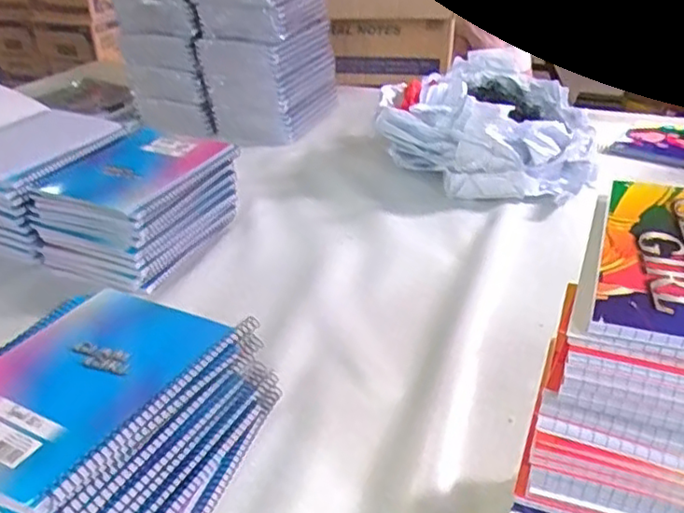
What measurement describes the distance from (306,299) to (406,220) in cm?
22.7

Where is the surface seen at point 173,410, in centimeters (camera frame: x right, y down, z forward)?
(-12.5, 11.4, 47.7)

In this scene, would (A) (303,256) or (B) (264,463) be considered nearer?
(B) (264,463)

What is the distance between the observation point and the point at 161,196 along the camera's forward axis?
2.408 feet

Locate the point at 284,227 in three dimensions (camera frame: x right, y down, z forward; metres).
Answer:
(-0.080, -0.041, 0.893)

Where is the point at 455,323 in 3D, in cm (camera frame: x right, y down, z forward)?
(12.0, 7.0, 67.8)

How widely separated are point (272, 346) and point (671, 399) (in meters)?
0.433

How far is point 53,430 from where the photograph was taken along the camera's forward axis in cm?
44.1

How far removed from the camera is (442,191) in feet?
3.156

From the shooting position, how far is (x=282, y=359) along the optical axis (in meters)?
0.640

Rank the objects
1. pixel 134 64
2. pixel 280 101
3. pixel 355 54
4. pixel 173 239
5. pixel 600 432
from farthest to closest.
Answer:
pixel 355 54, pixel 134 64, pixel 280 101, pixel 173 239, pixel 600 432

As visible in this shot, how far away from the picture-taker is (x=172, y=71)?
1187 millimetres

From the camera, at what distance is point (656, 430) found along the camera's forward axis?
11.71 inches

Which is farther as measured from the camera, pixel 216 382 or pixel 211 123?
pixel 211 123

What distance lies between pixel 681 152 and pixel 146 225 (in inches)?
32.28

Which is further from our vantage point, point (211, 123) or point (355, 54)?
point (355, 54)

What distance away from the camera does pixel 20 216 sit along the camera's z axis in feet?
2.647

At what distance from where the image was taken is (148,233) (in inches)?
28.81

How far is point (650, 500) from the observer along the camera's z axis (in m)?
0.314

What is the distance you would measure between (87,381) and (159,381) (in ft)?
0.191

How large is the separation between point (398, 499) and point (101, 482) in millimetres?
216

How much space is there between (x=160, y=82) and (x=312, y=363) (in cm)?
80.8

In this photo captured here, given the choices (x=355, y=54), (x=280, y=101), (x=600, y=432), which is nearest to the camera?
(x=600, y=432)
